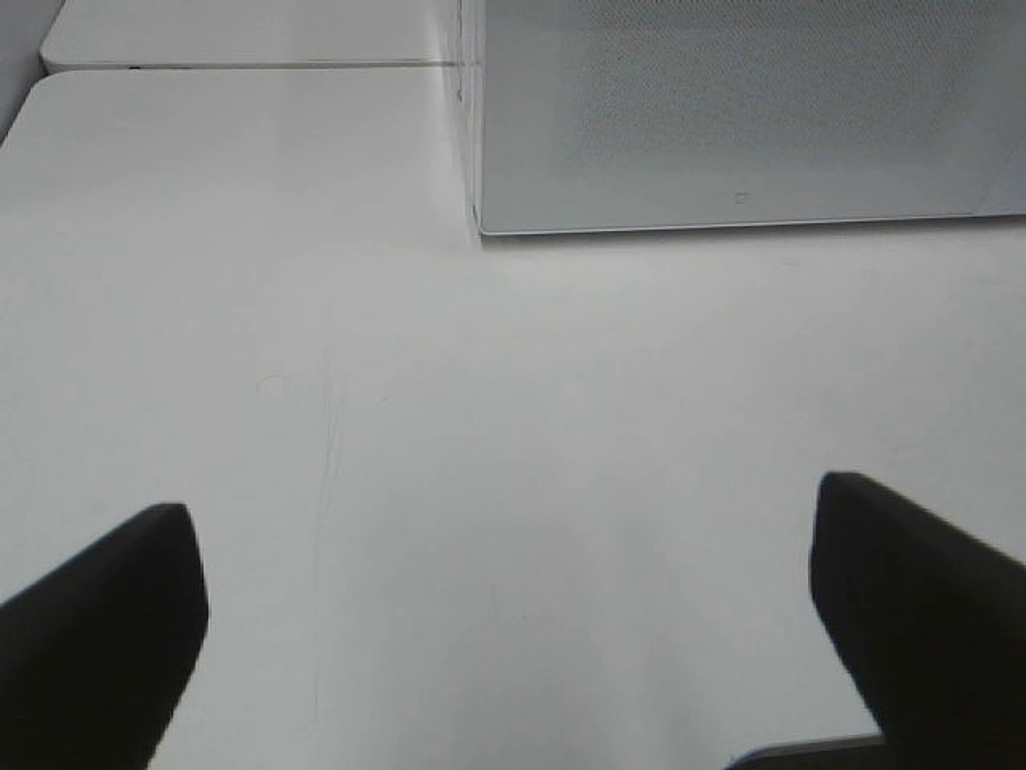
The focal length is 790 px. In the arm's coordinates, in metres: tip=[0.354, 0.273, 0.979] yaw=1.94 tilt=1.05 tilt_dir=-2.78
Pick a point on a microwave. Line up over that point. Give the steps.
Microwave: at (611, 113)
Going straight down, the gripper lands: below the image
Gap right in the image ≈ 0.067 m
Gap up in the image ≈ 0.345 m
Image right, in the arm's axes = (cos(yaw), sin(yaw)) = (cos(1.94), sin(1.94)) = (-0.361, 0.933)
Image up, in the arm's axes = (-sin(yaw), cos(yaw)) = (-0.933, -0.361)
Move = gap right × image right + gap up × image up = 0.067 × (-0.361, 0.933) + 0.345 × (-0.933, -0.361) = (-0.346, -0.062) m
Goal = tip + move = (0.354, 0.273) + (-0.346, -0.062) = (0.008, 0.211) m
Distance to move = √((-0.346)² + (-0.062)²) = 0.352 m
Already lined up (within 0.02 m)? 0.352 ≥ 0.02, so no
